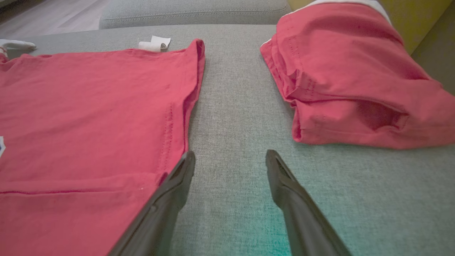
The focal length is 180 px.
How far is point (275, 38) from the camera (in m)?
0.188
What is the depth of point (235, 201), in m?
0.113
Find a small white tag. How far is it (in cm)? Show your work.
Position in the image: (154, 43)
Edge pixels: (140, 41), (168, 45)
Size in the image = sqrt((168 - 140)^2 + (45 - 41)^2) = 28 px
True size: about 3.3 cm
Distance from the camera = focal length * true size / size in the image = 180 * 3.3 / 28 = 21.2 cm
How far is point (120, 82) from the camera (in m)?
0.175
